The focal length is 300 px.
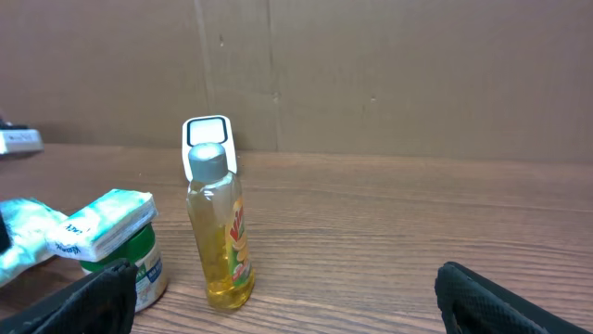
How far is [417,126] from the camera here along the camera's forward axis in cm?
57.5

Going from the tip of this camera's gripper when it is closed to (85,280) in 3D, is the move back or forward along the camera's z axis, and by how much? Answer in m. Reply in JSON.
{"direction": "back", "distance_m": 0.020}

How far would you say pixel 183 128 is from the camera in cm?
56.0

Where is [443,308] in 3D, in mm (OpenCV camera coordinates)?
(46, 44, 92)

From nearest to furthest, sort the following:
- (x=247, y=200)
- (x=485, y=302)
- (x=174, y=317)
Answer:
(x=485, y=302) → (x=174, y=317) → (x=247, y=200)

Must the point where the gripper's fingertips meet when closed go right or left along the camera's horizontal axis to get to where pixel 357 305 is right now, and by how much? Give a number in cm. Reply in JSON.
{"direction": "right", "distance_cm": 6.3}

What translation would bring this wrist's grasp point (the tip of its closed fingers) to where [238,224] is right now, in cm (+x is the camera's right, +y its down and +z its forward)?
(-4.9, 1.8, 17.5)

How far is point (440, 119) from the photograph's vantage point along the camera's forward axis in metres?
0.560

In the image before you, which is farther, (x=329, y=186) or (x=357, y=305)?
(x=329, y=186)

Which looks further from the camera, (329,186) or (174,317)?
(329,186)

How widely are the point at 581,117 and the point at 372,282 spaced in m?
0.495

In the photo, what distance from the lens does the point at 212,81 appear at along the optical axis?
2.041 ft

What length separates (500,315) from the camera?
0.067m

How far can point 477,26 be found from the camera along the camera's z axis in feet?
1.597

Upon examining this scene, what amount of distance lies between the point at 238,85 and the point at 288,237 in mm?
355

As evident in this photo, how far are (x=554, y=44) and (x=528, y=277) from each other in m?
0.388

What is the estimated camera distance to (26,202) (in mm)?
314

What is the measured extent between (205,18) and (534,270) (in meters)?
0.635

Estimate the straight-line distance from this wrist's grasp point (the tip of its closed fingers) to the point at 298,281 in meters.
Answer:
0.251

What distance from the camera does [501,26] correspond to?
0.480 metres

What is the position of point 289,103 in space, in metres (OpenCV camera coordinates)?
(-0.008, -0.125, 0.608)

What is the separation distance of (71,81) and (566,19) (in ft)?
3.200

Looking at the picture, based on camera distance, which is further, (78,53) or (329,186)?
(78,53)

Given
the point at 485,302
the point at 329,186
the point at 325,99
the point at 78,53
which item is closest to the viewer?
the point at 485,302

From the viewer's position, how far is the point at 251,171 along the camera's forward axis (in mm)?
574

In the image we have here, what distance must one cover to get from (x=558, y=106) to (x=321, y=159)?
0.418 metres

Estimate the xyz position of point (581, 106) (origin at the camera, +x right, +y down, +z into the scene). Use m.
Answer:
(0.486, -0.100, 0.503)
